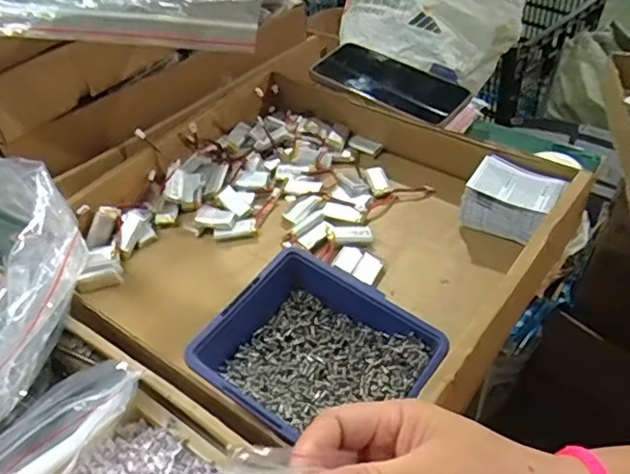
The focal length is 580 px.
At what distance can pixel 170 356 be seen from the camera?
0.46 m

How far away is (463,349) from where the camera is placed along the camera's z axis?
382 millimetres

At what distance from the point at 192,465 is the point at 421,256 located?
262 millimetres

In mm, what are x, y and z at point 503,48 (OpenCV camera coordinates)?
(449, -449, 1388)

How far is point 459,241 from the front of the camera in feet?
1.72

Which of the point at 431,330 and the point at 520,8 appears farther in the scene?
the point at 520,8

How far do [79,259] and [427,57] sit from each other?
1020mm

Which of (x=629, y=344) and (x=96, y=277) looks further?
(x=629, y=344)

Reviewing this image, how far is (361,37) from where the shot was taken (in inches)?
52.25

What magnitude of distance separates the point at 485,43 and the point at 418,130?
2.777 feet

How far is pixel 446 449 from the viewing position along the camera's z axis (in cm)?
24.5

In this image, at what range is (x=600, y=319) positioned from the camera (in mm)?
897

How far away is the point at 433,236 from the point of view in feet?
1.76

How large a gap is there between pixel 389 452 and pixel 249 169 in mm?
392

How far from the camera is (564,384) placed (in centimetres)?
100.1

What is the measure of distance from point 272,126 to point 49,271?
31.3 centimetres

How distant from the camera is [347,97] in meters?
0.62

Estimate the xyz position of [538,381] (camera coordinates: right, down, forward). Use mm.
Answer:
(397, 257, 1033)

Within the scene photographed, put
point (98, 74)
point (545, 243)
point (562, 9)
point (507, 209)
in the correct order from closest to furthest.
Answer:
1. point (545, 243)
2. point (507, 209)
3. point (98, 74)
4. point (562, 9)

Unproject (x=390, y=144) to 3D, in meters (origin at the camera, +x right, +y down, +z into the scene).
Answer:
(0.080, -0.098, 0.615)

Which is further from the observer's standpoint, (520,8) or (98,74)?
(520,8)

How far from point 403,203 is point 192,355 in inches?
10.76

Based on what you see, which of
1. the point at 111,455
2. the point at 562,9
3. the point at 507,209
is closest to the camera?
the point at 111,455
